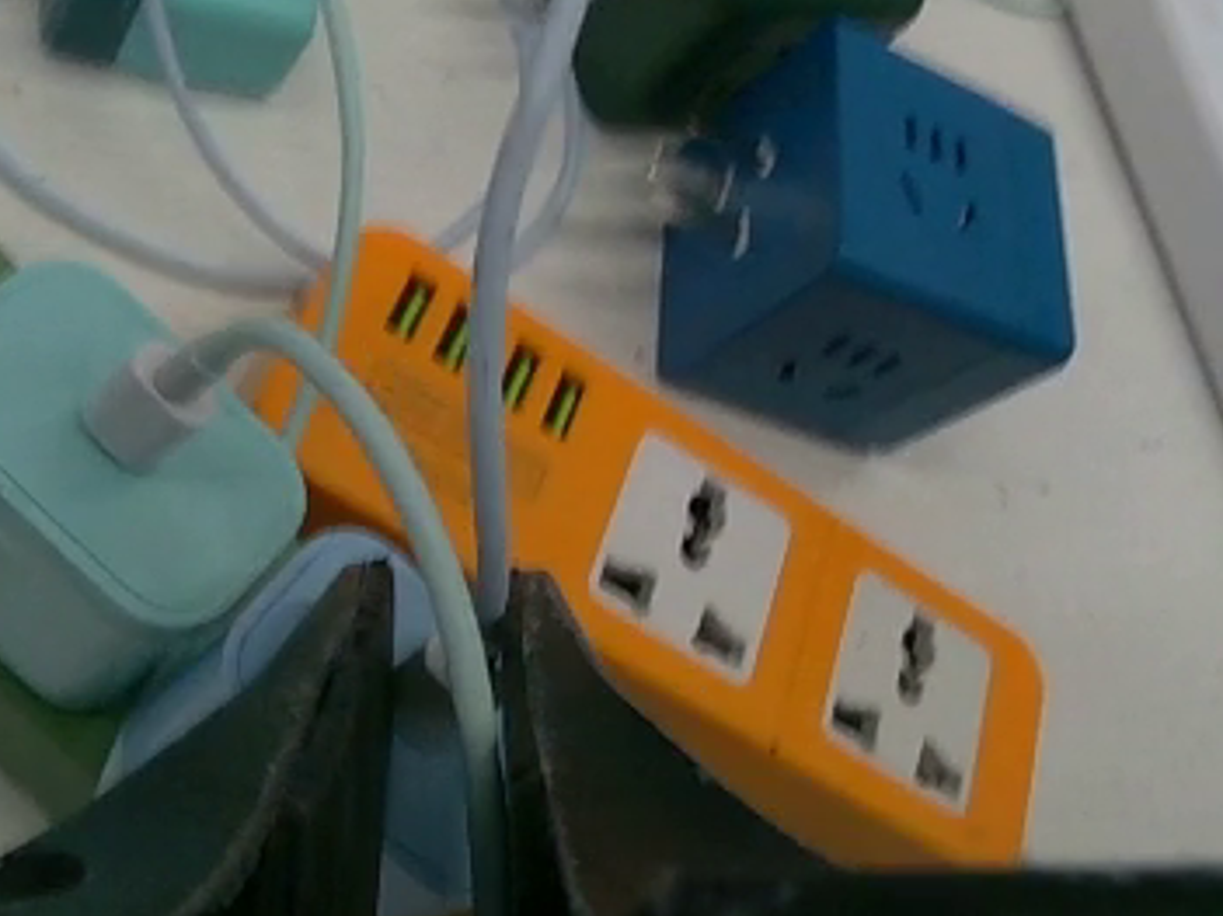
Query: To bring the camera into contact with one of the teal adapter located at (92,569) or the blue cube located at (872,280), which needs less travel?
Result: The teal adapter.
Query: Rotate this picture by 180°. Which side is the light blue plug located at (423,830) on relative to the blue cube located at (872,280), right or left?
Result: Right.
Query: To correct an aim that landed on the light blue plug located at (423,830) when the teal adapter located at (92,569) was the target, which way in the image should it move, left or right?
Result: Left.
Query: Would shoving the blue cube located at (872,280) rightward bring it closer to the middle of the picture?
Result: No.
